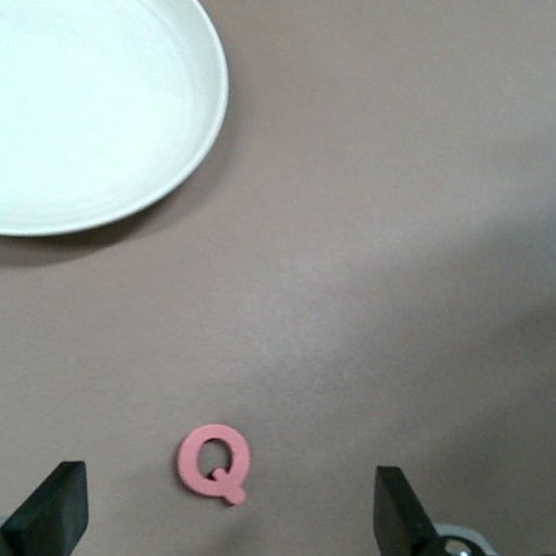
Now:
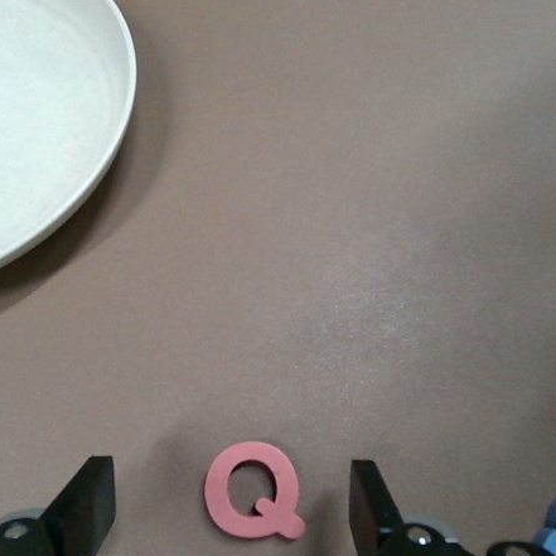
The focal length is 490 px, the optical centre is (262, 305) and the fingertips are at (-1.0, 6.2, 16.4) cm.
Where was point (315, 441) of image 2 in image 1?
[269, 439]
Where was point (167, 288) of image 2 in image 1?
[192, 288]
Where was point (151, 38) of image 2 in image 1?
[238, 79]
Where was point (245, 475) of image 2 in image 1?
[211, 448]
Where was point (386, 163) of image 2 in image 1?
[383, 246]
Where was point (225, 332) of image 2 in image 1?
[225, 337]
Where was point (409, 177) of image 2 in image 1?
[396, 263]
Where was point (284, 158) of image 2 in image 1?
[310, 215]
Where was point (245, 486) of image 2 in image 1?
[209, 456]
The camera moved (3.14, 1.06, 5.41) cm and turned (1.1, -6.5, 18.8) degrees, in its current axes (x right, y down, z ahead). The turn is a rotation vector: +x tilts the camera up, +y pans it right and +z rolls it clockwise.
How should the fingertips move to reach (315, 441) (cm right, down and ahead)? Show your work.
In image 1: (269, 439)
Lens distortion: small
With the camera's turn undone = (269, 439) rotated by (-1.1, 6.5, -18.8) degrees = (369, 432)
Shift in x = 369 - 315 = 54 px
Pixels from centre = 369 - 262 = 107 px
Depth = (focal length * move right - pixels from centre * move ahead) / shift = (490 * 3.14 - 107 * 5.41) / 54 = (1538.6 - 578.87) / 54 = 959.73 / 54 = 17.8 cm
Right of the camera = (x - centre x) * depth / focal length = (315 - 262) * 17.8 / 490 = 1.9 cm
Down from the camera = (y - centre y) * depth / focal length = (441 - 305) * 17.8 / 490 = 4.9 cm
Offset = (right, down, depth) - fingertips = (1.9, 4.9, 17.8) - (-1.0, 6.2, 16.4) = (2.9, -1.3, 1.4) cm
Would the fingertips close on that exact spot? maybe
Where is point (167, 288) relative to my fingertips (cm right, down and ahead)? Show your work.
In image 1: (192, 288)
Lens distortion: small
With the camera's turn undone = (192, 288) rotated by (-1.1, 6.5, -18.8) degrees = (247, 312)
Shift in x = 247 - 167 = 80 px
Pixels from centre = 247 - 262 = -15 px
Depth = (focal length * move right - pixels from centre * move ahead) / shift = (490 * 3.14 - (-15) * 5.41) / 80 = (1538.6 - (-81.15)) / 80 = 1619.75 / 80 = 20.2 cm
Right of the camera = (x - centre x) * depth / focal length = (167 - 262) * 20.2 / 490 = -3.9 cm
Down from the camera = (y - centre y) * depth / focal length = (288 - 305) * 20.2 / 490 = -0.7 cm
Offset = (right, down, depth) - fingertips = (-3.9, -0.7, 20.2) - (-1.0, 6.2, 16.4) = (-2.9, -6.9, 3.8) cm
Would the fingertips close on that exact spot? no
